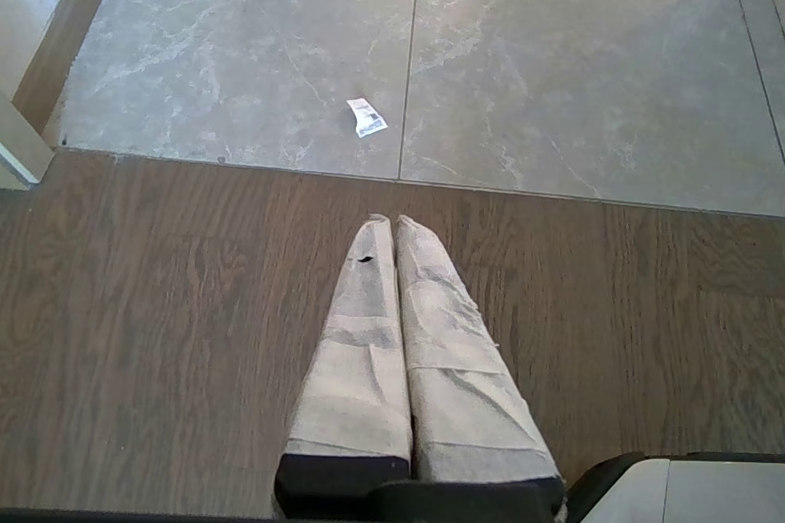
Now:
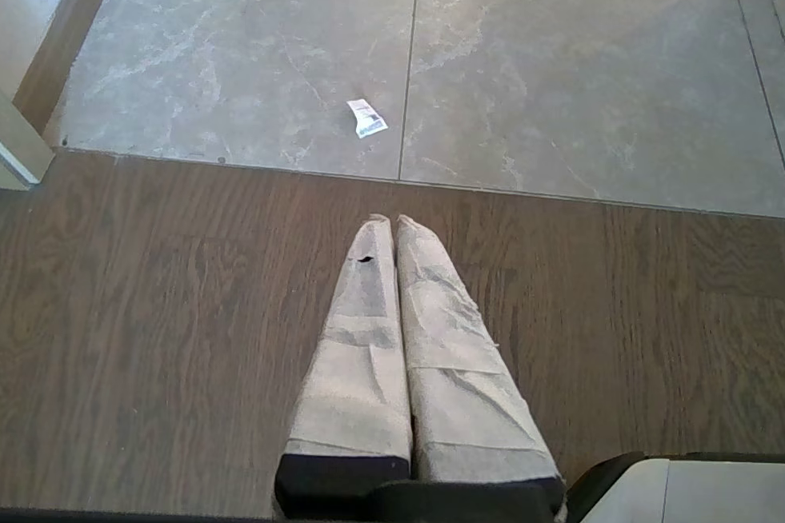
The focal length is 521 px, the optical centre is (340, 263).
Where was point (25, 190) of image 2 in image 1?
[24, 190]
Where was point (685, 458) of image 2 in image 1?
[685, 458]
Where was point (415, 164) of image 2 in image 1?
[415, 163]
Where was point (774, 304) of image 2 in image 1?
[774, 303]
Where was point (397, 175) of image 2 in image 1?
[397, 174]
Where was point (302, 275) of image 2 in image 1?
[302, 274]
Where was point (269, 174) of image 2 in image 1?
[268, 174]
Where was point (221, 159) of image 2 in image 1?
[220, 159]
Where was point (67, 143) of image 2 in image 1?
[67, 143]
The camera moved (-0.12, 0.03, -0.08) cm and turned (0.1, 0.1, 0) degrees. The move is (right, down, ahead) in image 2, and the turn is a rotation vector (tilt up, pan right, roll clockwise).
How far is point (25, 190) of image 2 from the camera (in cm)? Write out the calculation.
In image 1: (24, 190)
Lens distortion: small
Corrected for the turn = (24, 190) rotated by (-0.1, -0.1, 0) degrees = (23, 191)
Parallax in x = 23 - 25 = -2 px, too small to triangulate
Depth by eye ≈ 83.8 cm
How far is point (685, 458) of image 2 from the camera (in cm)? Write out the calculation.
In image 1: (685, 458)
Lens distortion: small
Corrected for the turn = (685, 458) rotated by (-0.1, -0.1, 0) degrees = (684, 459)
Parallax in x = 684 - 685 = -1 px, too small to triangulate
Depth by eye ≈ 42.4 cm
